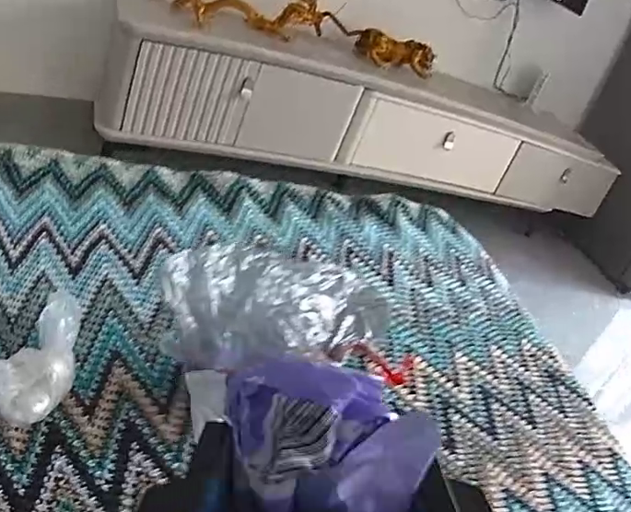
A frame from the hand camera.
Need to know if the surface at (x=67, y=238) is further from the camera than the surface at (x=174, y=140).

No.

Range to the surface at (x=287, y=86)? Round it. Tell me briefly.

Maybe 53 inches.

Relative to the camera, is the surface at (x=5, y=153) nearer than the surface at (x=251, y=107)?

Yes.

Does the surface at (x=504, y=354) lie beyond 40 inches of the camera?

No.

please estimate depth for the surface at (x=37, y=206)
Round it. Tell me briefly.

Depth: 16 inches.

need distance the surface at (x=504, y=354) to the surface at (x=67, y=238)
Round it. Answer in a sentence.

I'd say 14 inches.

